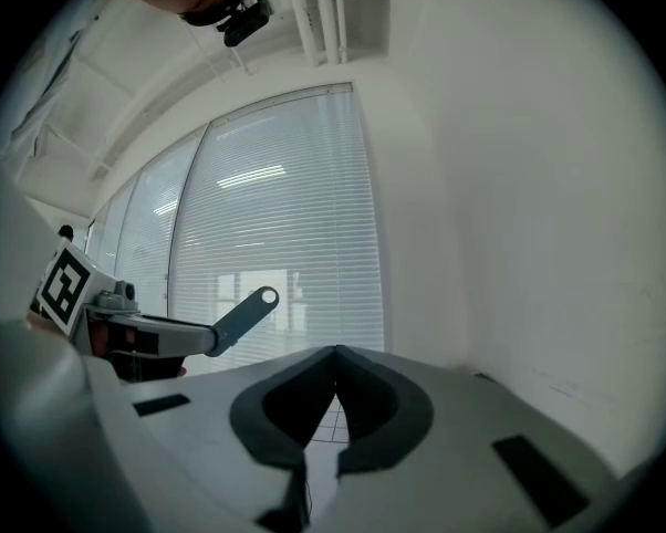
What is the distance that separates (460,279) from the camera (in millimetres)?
487

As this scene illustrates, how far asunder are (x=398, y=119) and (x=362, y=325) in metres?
0.94

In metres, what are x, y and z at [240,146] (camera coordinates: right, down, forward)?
(-0.524, -0.677, 0.759)

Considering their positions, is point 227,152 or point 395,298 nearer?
point 395,298

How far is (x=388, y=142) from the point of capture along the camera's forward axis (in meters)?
0.61

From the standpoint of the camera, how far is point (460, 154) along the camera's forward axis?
1.351ft

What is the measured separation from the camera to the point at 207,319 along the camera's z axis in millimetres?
638

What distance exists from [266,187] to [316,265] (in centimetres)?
43.7

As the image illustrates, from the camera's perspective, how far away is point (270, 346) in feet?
1.92

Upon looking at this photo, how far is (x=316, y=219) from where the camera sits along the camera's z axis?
630mm

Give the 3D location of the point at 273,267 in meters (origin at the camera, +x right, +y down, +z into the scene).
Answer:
(-0.229, 0.002, 0.628)

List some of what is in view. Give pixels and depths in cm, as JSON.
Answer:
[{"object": "knife", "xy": [246, 314], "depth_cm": 16.9}]

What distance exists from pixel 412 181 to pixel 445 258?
12.38 inches

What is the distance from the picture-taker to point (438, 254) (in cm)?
51.4

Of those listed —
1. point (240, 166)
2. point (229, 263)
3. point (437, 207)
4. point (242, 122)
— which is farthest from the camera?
point (242, 122)

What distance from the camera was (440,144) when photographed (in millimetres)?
510

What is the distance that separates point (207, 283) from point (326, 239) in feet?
1.90

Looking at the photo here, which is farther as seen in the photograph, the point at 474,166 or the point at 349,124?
the point at 349,124
